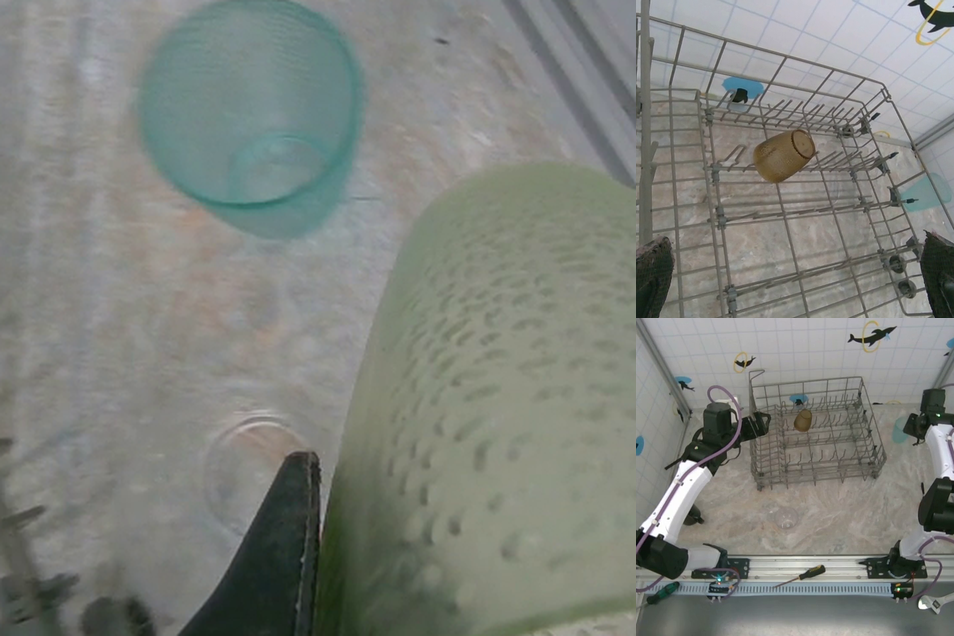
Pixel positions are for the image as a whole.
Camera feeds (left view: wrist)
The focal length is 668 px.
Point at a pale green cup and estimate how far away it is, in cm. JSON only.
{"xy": [567, 416], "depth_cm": 5.9}
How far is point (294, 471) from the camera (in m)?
0.08
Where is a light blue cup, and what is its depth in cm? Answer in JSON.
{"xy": [252, 116], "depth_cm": 32.0}
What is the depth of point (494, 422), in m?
0.06
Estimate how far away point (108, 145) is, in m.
0.33
